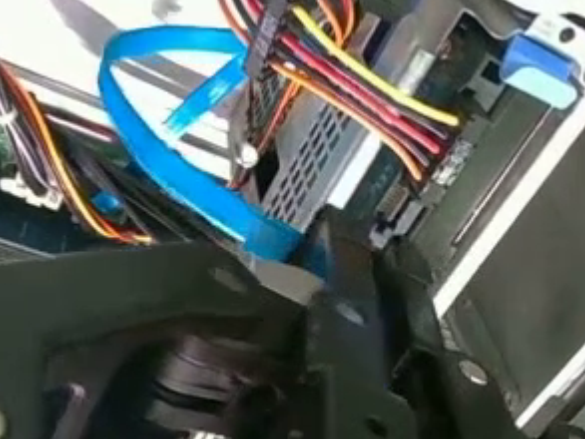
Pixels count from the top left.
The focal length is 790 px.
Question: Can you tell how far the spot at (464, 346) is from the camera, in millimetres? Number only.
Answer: 293

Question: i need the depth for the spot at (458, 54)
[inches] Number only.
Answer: 7.3

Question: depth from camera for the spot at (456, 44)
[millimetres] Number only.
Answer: 186

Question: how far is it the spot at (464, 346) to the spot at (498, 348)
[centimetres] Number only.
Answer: 1.4

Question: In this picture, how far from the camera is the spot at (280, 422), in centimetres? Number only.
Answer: 10.1

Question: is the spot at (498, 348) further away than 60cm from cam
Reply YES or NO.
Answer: NO

